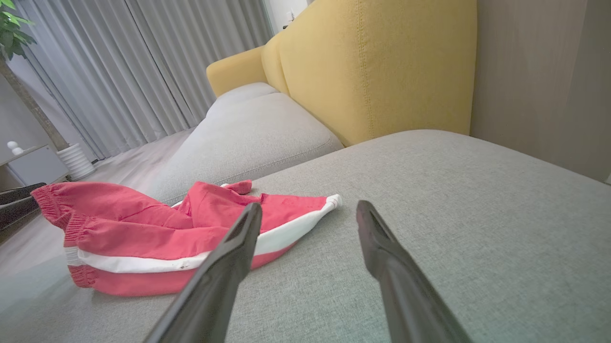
<question>How far is the yellow backrest at (x=382, y=61) from where the picture was taken? A rough figure will do. Tell me briefly.</question>
<answer>Its depth is about 48 cm.</answer>
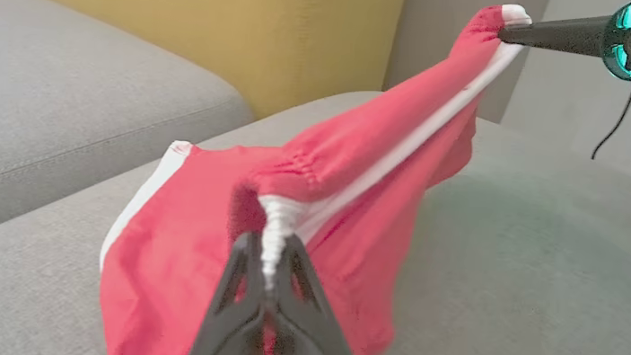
<question>How far is the spot at pixel (x=495, y=134) from where the picture was taken? A rough figure will do. Tell me briefly.</question>
<answer>Its depth is about 54 cm.</answer>
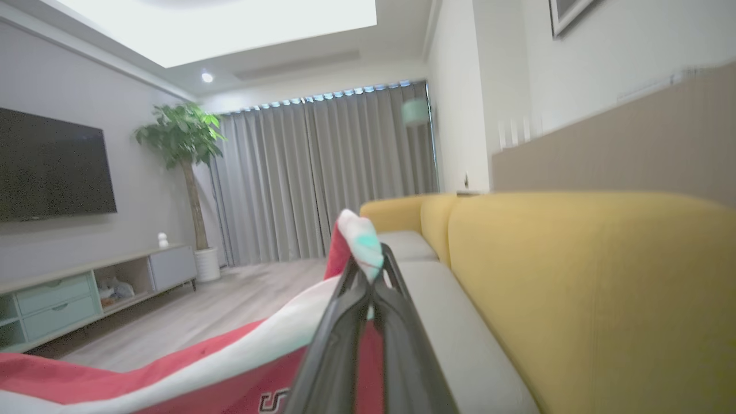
<question>How far is the spot at pixel (x=567, y=280) from where the picture was taken? A rough figure will do. Tell me briefly.</question>
<answer>Its depth is about 47 cm.</answer>
